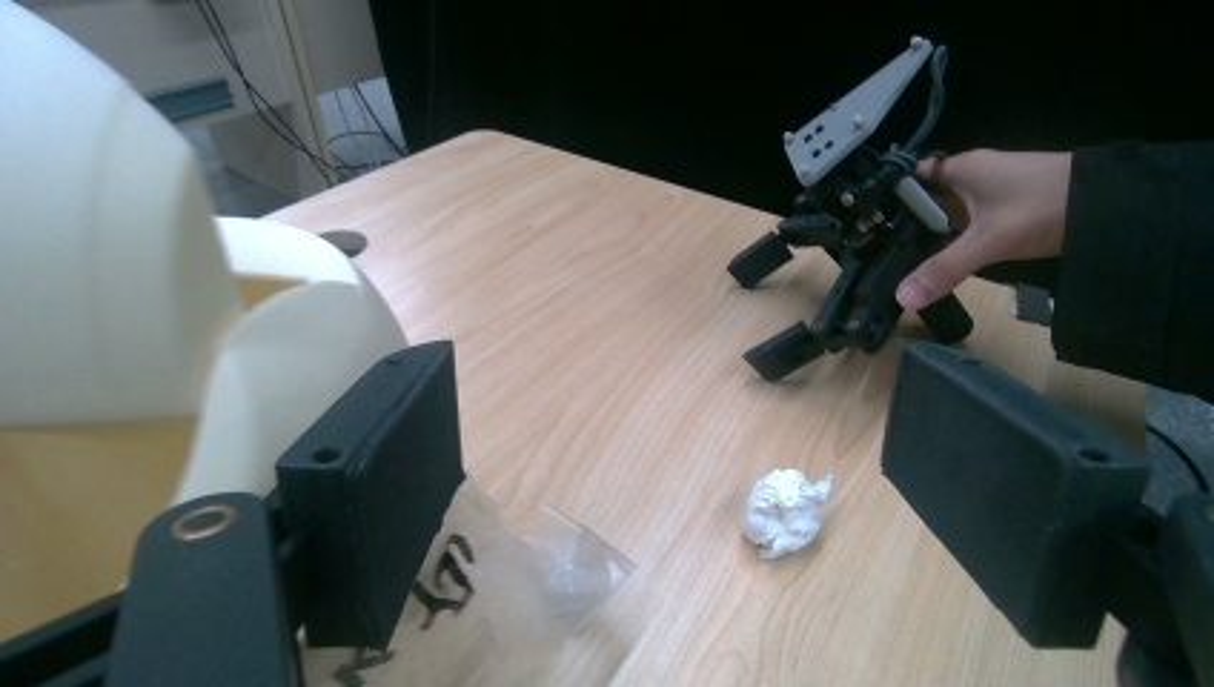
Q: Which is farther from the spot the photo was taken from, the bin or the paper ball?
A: The paper ball.
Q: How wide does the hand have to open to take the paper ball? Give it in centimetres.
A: 3.2cm.
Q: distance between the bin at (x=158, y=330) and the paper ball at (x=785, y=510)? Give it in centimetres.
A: 23.2cm.
